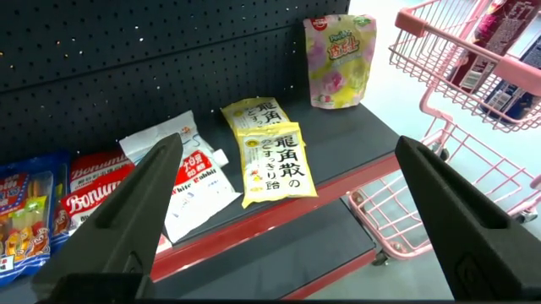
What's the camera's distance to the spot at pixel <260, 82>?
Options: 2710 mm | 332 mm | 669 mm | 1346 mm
669 mm
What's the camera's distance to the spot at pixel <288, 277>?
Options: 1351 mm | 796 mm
796 mm
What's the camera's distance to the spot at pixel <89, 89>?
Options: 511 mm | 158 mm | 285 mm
511 mm
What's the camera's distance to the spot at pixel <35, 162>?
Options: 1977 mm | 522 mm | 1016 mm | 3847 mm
522 mm
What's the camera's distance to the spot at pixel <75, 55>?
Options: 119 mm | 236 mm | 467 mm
467 mm
